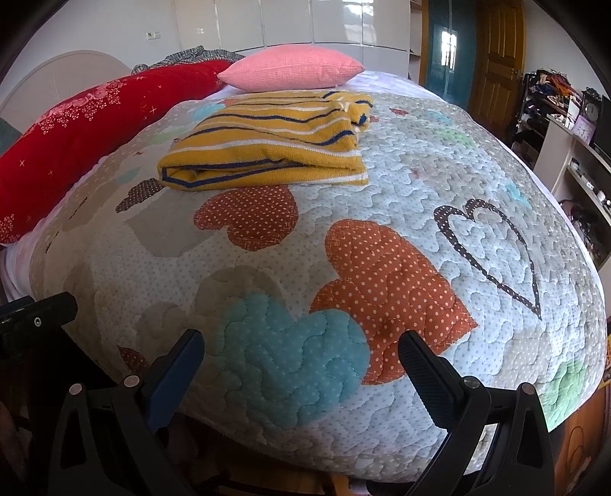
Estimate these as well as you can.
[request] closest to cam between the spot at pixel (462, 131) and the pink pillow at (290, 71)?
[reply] The spot at pixel (462, 131).
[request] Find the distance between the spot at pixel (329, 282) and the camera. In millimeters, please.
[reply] 144 mm.
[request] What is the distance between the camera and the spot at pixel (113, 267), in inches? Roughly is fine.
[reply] 6 in.
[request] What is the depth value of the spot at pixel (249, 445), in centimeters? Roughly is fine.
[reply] 13 cm.
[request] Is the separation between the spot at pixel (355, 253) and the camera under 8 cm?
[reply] No.
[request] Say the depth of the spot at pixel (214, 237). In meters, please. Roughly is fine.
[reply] 0.17 m.
